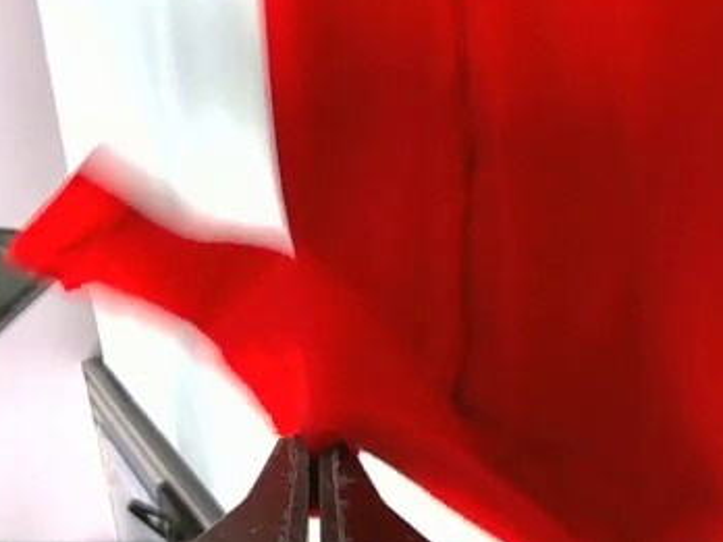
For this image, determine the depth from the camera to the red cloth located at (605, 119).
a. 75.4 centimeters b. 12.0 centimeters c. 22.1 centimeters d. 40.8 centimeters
c.
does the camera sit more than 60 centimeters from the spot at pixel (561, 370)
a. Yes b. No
b.
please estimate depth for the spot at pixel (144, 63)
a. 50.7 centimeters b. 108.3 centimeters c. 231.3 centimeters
a.
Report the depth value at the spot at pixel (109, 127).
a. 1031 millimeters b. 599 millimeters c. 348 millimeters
b.
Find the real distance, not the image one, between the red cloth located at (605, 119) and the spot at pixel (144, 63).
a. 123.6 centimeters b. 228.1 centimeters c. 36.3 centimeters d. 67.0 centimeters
c.
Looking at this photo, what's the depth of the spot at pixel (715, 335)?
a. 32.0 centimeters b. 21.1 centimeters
b.
